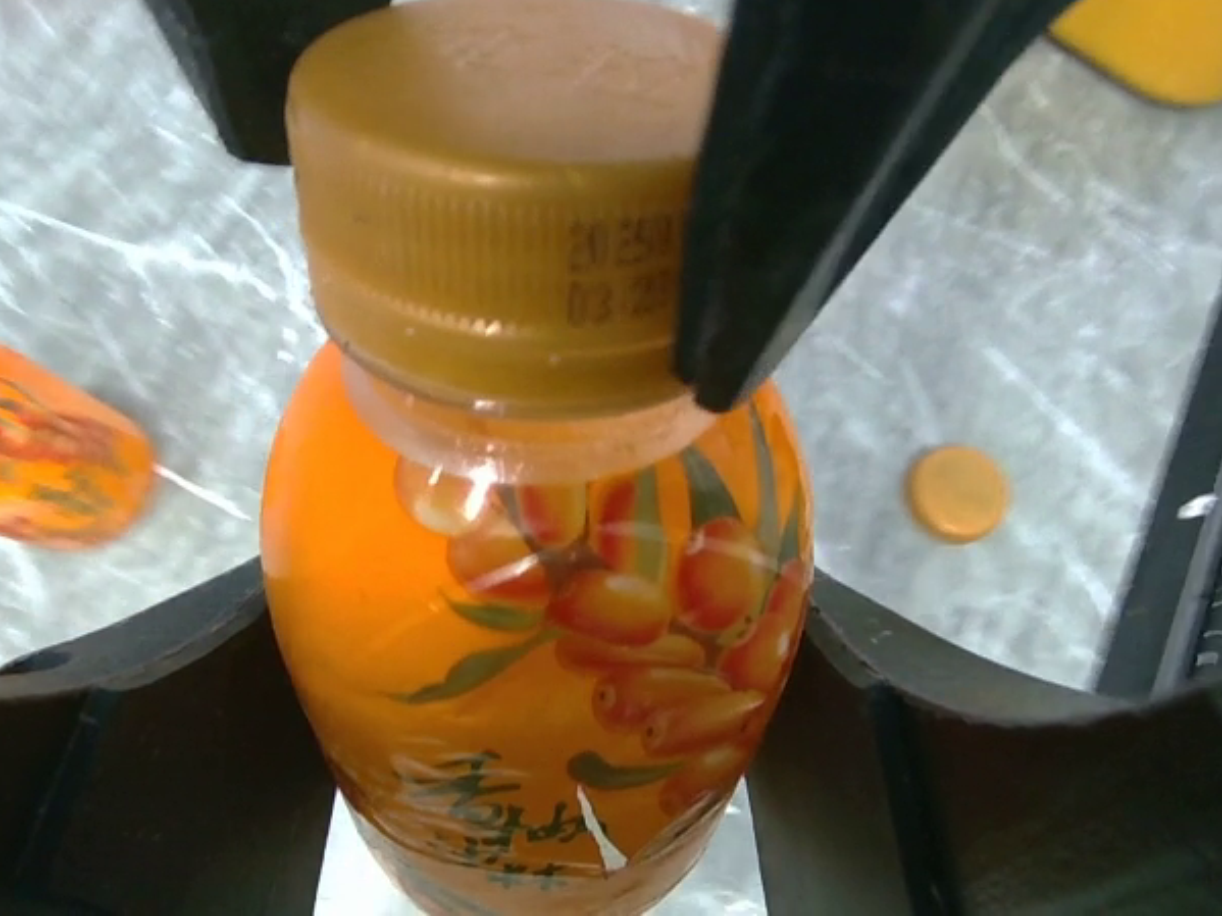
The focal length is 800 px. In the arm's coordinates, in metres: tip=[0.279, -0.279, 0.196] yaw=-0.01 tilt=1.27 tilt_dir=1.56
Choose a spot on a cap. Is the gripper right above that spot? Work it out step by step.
Cap: pixel (496, 145)
Where the gripper would land: (551, 526)
Gap right in the picture ≈ 0.001 m
Gap up in the picture ≈ -0.007 m (measured parallel to the ground, though from here the point appears above the landing spot)
Picture right, in the arm's axes = (cos(yaw), sin(yaw)) = (cos(-0.01), sin(-0.01)) = (1.000, -0.010)
Picture up, in the arm's axes = (-sin(yaw), cos(yaw)) = (0.010, 1.000)
Move = gap right × picture right + gap up × picture up = 0.001 × (1.000, -0.010) + (-0.007) × (0.010, 1.000) = (0.001, -0.007) m
Goal = tip + move = (0.279, -0.279) + (0.001, -0.007) = (0.280, -0.286) m
Distance to move = √(0.001² + (-0.007)²) = 0.007 m
Lined up (within 0.02 m)? 0.007 < 0.02, so yes
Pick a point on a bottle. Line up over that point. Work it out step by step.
Bottle: pixel (537, 568)
Where the gripper would land: (551, 526)
Gap right in the picture ≈ 0.002 m
Gap up in the picture ≈ -0.026 m
Picture right, in the arm's axes = (cos(yaw), sin(yaw)) = (cos(-0.01), sin(-0.01)) = (1.000, -0.010)
Picture up, in the arm's axes = (-sin(yaw), cos(yaw)) = (0.010, 1.000)
Move = gap right × picture right + gap up × picture up = 0.002 × (1.000, -0.010) + (-0.026) × (0.010, 1.000) = (0.002, -0.026) m
Goal = tip + move = (0.279, -0.279) + (0.002, -0.026) = (0.281, -0.305) m
Distance to move = √(0.002² + (-0.026)²) = 0.026 m
Lined up before the move (within 0.02 m)? 0.026 ≥ 0.02, so no
